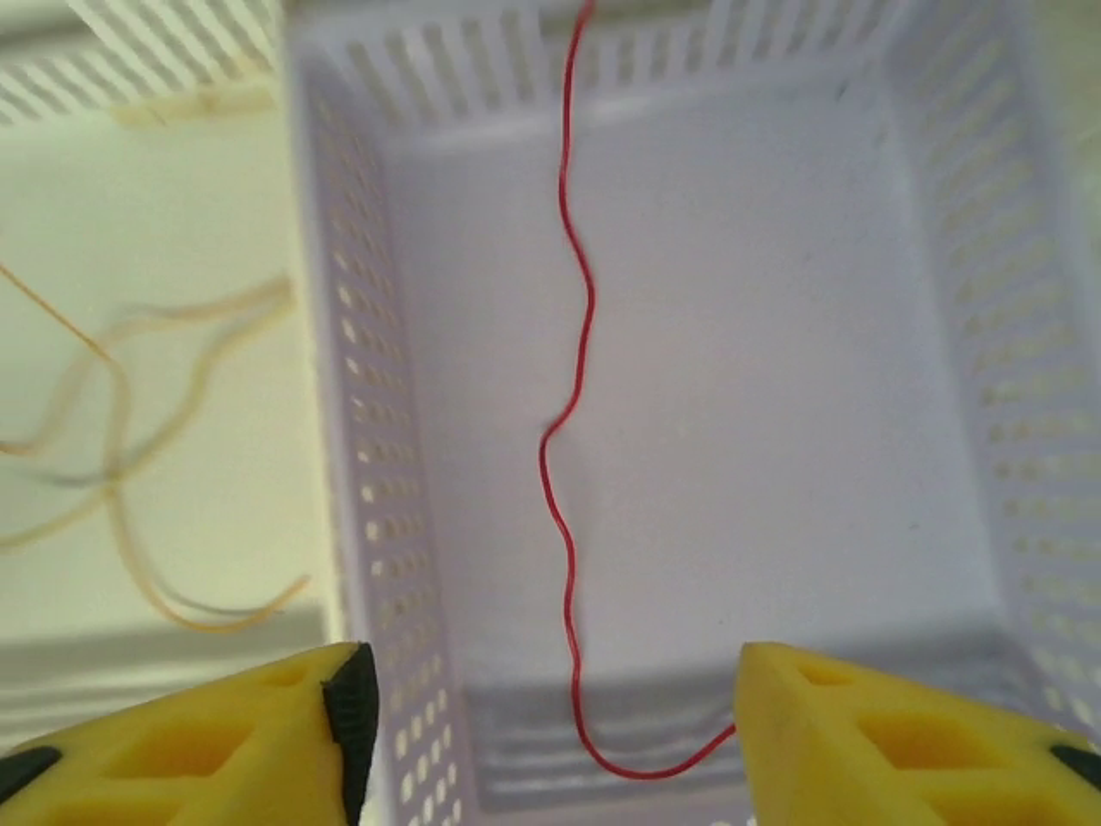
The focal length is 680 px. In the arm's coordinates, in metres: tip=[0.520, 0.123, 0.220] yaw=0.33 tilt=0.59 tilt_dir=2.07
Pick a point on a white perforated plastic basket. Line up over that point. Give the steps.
White perforated plastic basket: pixel (831, 446)
Spot straight below the gripper: (603, 563)
Error right in the image: about 0.099 m
Error up in the image: about 0.049 m
Image right, in the arm's axes = (cos(yaw), sin(yaw)) = (cos(0.33), sin(0.33)) = (0.946, 0.324)
Image up, in the arm's axes = (-sin(yaw), cos(yaw)) = (-0.324, 0.946)
Move = error right * image right + error up * image up = 0.099 * (0.946, 0.324) + 0.049 * (-0.324, 0.946) = (0.078, 0.078) m
Target = tip + move = (0.520, 0.123) + (0.078, 0.078) = (0.598, 0.201) m
Distance to move = sqrt(0.078^2 + 0.078^2) = 0.110 m
Lined up before moving (within 0.02 m)? 0.110 >= 0.02, so no
